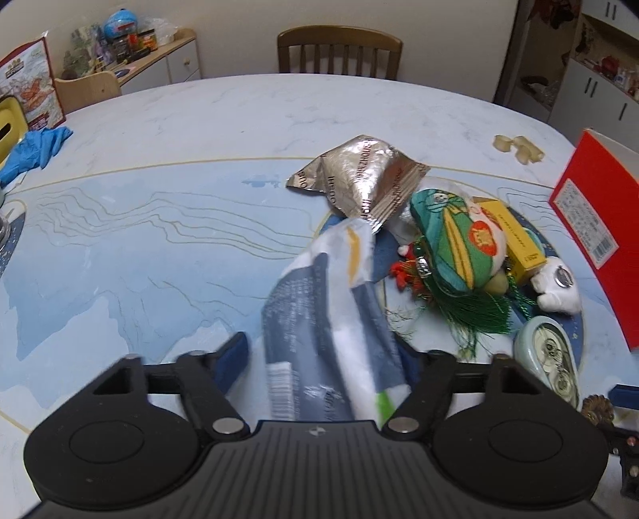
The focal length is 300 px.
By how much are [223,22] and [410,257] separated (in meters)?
1.175

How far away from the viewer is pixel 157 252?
0.214 m

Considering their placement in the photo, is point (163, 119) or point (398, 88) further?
point (398, 88)

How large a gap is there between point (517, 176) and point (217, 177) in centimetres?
35.5

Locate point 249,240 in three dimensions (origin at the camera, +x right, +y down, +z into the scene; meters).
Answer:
(-0.050, -0.019, 0.222)

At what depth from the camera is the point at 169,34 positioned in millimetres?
741

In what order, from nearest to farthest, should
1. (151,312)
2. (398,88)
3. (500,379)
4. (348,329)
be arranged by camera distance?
(500,379), (348,329), (151,312), (398,88)

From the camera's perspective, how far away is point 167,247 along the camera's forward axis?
217mm

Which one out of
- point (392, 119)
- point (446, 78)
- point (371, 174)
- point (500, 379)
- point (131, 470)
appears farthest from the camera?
point (446, 78)

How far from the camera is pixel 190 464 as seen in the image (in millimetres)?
44

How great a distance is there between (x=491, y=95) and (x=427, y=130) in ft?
3.721

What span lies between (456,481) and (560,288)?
21.3 cm

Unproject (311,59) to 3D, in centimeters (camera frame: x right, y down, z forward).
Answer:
(-1.7, -77.8, 92.7)

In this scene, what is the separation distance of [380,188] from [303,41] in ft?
3.166

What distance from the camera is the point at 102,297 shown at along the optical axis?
0.611 ft

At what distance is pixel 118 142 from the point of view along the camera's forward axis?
333 mm

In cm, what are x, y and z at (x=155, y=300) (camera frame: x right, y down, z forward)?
(-11.3, 2.4, 18.8)

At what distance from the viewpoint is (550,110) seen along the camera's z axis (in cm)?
168.9

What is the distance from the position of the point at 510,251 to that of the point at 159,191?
312 mm

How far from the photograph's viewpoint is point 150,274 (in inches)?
7.91

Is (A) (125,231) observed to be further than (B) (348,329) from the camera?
Yes

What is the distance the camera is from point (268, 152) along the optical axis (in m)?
0.299

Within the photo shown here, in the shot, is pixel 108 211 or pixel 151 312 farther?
pixel 108 211
